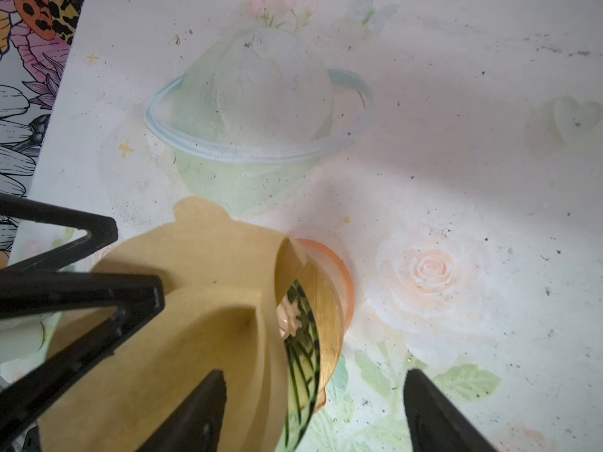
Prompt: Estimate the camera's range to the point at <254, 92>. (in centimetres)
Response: About 28.9cm.

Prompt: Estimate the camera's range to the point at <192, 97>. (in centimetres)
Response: About 31.5cm.

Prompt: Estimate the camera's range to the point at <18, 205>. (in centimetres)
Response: About 14.2cm.

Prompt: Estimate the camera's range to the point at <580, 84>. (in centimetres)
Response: About 19.6cm.

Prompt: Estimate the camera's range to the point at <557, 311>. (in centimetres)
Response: About 18.9cm.

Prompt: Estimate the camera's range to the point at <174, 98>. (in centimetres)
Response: About 32.3cm.

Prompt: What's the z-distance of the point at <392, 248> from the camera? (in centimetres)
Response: About 23.1cm.

